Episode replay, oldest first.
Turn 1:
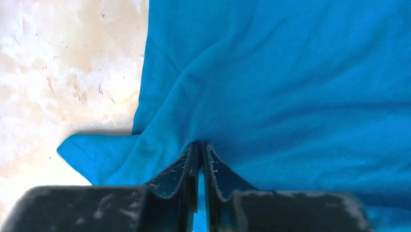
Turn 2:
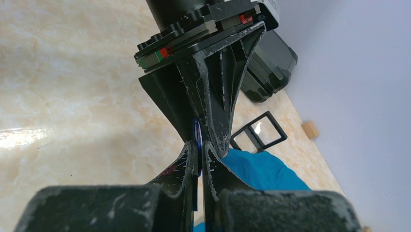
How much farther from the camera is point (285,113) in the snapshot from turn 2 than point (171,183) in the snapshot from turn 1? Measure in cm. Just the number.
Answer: 54.7
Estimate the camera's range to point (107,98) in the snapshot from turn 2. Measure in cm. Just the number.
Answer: 33.2
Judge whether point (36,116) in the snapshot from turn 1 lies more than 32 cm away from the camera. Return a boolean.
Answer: false
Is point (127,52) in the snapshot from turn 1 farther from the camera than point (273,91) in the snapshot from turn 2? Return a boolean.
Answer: false
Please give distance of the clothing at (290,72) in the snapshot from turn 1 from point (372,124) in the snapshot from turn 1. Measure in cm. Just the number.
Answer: 6.3
